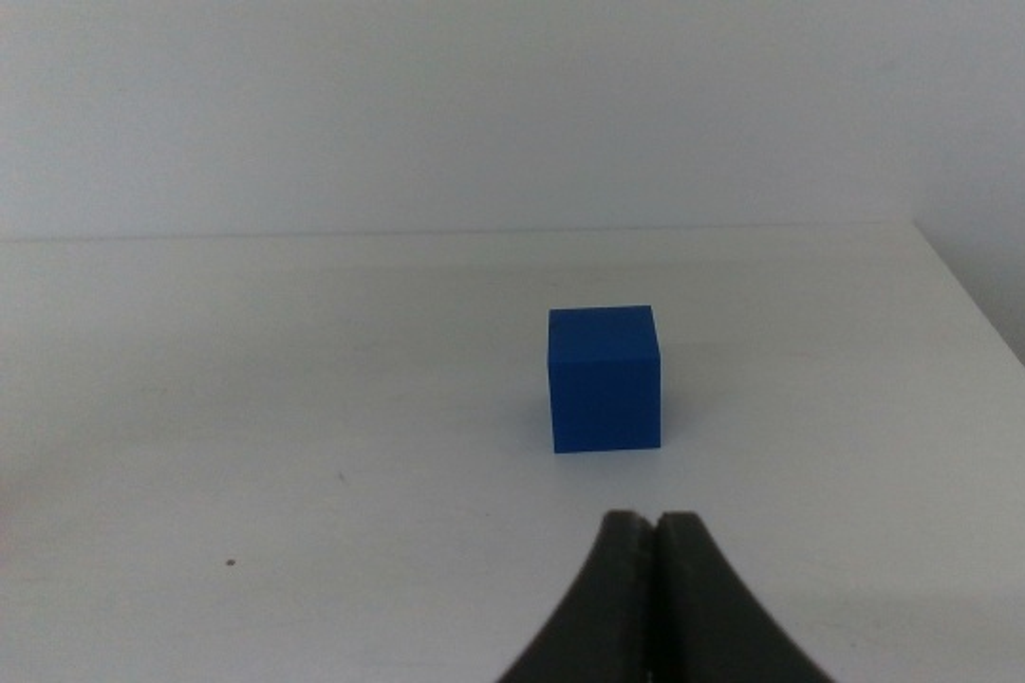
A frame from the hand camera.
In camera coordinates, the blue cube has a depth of 38.4 centimetres.
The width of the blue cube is 4.9 centimetres.
